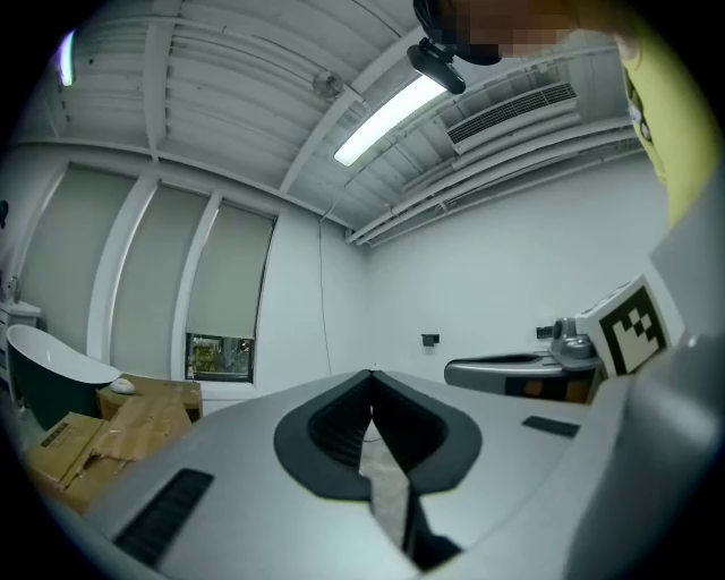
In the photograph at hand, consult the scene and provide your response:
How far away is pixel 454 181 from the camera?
55.51 inches

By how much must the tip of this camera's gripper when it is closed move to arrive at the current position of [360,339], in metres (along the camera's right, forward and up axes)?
(-0.064, 2.351, -0.685)

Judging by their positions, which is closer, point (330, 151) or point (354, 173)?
point (330, 151)

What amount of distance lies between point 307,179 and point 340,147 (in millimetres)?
837

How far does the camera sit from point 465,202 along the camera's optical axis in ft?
5.649

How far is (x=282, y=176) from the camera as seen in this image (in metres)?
1.772

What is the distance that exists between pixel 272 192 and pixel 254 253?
78.3cm

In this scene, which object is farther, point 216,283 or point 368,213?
point 368,213

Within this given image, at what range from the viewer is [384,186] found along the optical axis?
6.533 feet

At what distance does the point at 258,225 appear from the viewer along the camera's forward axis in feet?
6.283

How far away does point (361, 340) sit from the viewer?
2.472 m

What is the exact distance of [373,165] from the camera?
66.56 inches

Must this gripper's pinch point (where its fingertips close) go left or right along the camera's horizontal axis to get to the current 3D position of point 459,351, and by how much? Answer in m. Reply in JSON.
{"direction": "right", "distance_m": 0.962}

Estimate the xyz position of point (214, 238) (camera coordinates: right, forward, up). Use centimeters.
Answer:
(-170.3, 153.6, 57.9)

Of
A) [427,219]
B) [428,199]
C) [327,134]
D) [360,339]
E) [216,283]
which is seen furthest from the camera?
[360,339]

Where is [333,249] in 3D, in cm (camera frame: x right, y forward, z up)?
(-46.0, 248.1, 58.8)

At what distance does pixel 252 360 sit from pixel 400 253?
91.94 inches

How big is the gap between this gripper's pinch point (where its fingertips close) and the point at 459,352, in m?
1.845

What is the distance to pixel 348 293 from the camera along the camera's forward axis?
8.165ft

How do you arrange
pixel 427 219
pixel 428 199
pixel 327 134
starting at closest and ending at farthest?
pixel 327 134 < pixel 428 199 < pixel 427 219

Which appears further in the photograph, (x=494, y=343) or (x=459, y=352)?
(x=459, y=352)

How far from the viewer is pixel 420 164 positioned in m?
1.627

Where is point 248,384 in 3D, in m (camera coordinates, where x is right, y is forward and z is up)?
(-1.291, 1.548, -1.065)

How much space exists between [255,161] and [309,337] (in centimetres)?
219.5

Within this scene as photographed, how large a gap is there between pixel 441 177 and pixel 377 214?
1163mm

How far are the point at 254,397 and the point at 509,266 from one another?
288.1 cm

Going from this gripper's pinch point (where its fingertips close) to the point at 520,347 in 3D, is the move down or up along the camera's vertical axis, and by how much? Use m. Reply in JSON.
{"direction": "down", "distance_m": 0.461}
